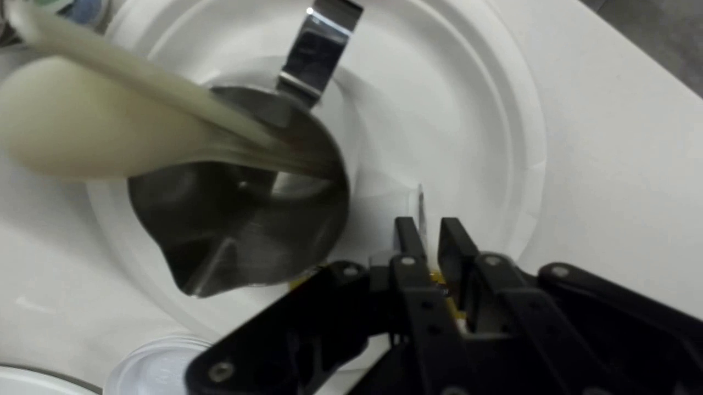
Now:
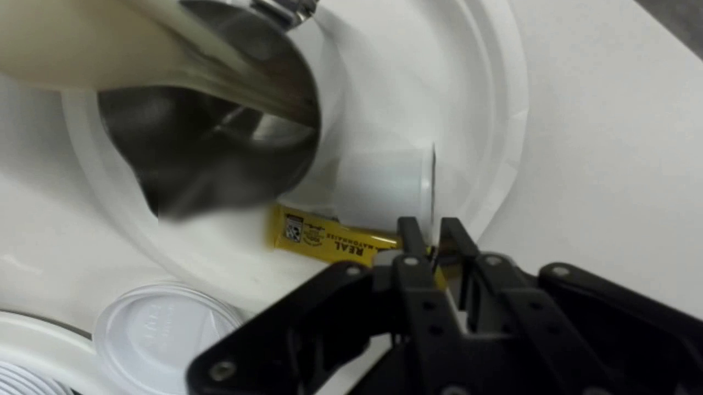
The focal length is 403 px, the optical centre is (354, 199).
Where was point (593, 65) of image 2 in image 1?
[609, 115]
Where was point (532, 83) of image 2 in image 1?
[548, 133]
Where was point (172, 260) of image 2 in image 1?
[186, 314]
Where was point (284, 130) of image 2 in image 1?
[300, 182]
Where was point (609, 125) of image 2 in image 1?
[627, 173]
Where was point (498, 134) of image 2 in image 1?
[517, 186]
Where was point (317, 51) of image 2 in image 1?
[339, 114]
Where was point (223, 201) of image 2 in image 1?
[246, 271]
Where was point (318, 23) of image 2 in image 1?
[336, 82]
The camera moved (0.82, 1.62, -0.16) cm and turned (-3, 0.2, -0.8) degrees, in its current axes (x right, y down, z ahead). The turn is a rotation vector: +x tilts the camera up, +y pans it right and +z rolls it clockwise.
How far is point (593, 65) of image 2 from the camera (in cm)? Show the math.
In image 1: (609, 115)
Lens distortion: small
Corrected for the turn = (609, 115) rotated by (3, -0.2, 0.8) degrees = (611, 97)
Shift in y = 97 − 65 = 32 px
Pixels from centre = 97 − 199 = -102 px
Depth = (focal length × move down − pixels from centre × move ahead) ÷ shift = (403 × 1.62 − (-102) × (-0.16)) ÷ 32 = (652.86 − 16.32) ÷ 32 = 636.54 ÷ 32 = 19.9 cm
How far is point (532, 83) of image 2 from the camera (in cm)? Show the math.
In image 1: (548, 133)
Lens distortion: small
Corrected for the turn = (548, 133) rotated by (3, -0.2, 0.8) degrees = (549, 114)
Shift in y = 114 − 83 = 31 px
Pixels from centre = 114 − 199 = -85 px
Depth = (focal length × move down − pixels from centre × move ahead) ÷ shift = (403 × 1.62 − (-85) × (-0.16)) ÷ 31 = (652.86 − 13.6) ÷ 31 = 639.26 ÷ 31 = 20.6 cm
